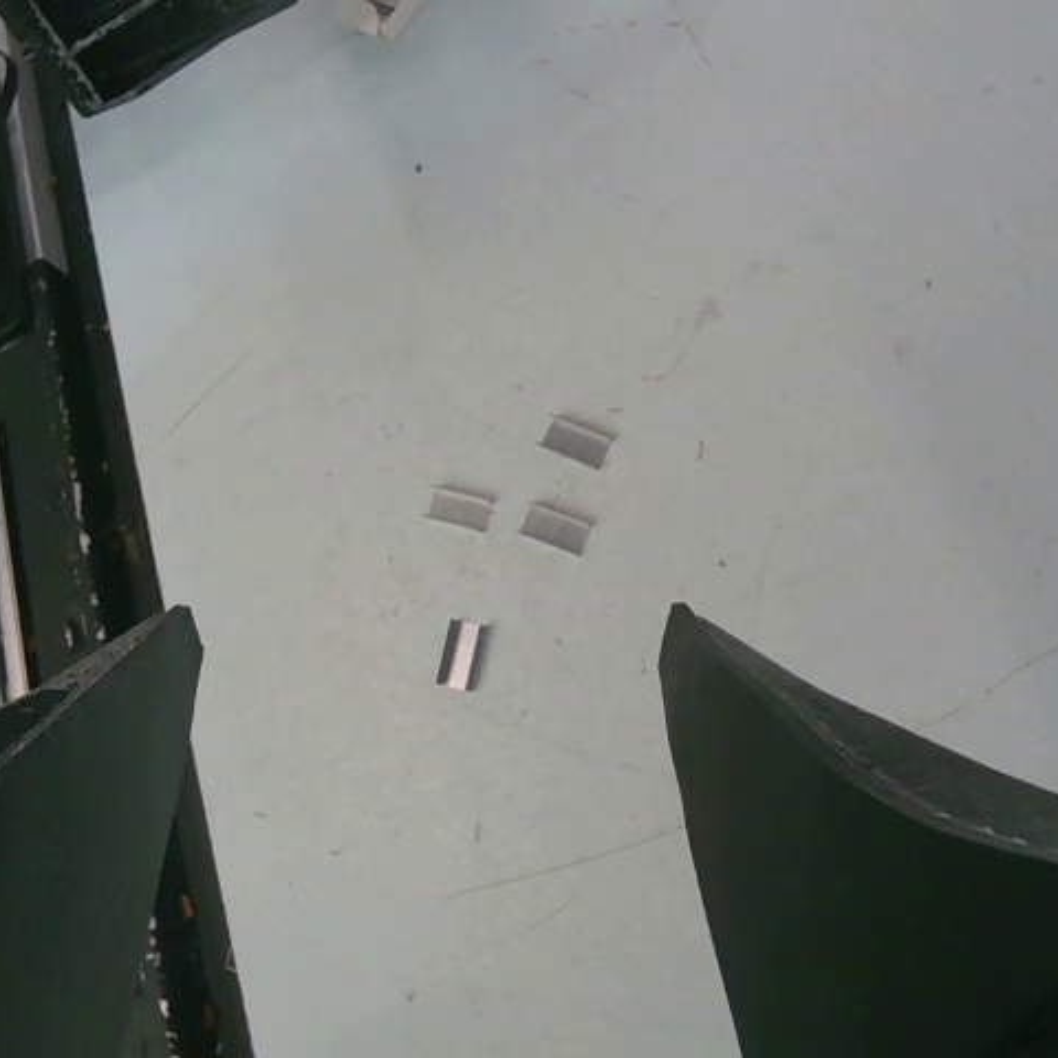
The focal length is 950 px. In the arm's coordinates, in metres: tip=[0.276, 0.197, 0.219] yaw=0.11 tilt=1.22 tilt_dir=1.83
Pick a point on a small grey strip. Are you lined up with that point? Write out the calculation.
Small grey strip: at (549, 527)
Where the gripper would land if lowered straight down: (654, 740)
Gap right in the picture ≈ -0.034 m
Gap up in the picture ≈ 0.082 m
Picture right, in the arm's axes = (cos(yaw), sin(yaw)) = (cos(0.11), sin(0.11)) = (0.994, 0.110)
Picture up, in the arm's axes = (-sin(yaw), cos(yaw)) = (-0.110, 0.994)
Move = gap right × picture right + gap up × picture up = -0.034 × (0.994, 0.110) + 0.082 × (-0.110, 0.994) = (-0.043, 0.078) m
Goal = tip + move = (0.276, 0.197) + (-0.043, 0.078) = (0.233, 0.275) m
Length of the move = √((-0.043)² + 0.078²) = 0.089 m
Lined up (within 0.02 m)? 0.089 ≥ 0.02, so no
